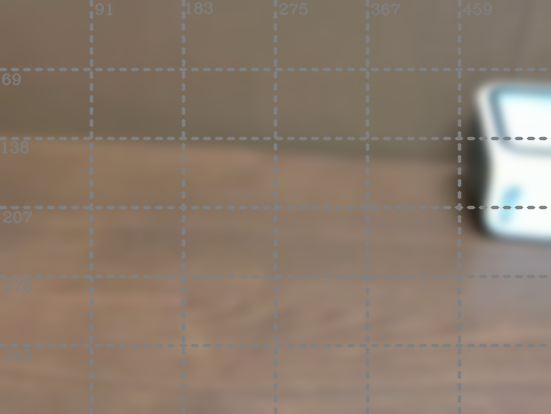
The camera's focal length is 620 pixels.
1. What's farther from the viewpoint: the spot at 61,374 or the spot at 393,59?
The spot at 393,59
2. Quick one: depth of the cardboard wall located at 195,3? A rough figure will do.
Approximately 582 millimeters
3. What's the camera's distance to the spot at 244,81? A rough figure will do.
Approximately 613 millimeters
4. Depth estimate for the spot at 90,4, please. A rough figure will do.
Approximately 592 millimeters
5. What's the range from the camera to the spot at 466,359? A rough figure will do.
Approximately 370 millimeters
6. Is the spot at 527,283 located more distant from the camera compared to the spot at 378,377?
Yes
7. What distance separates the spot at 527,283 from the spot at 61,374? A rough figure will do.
Approximately 318 millimeters
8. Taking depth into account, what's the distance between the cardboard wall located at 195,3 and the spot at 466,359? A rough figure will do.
Approximately 399 millimeters
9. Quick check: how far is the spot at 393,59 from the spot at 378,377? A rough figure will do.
Approximately 337 millimeters
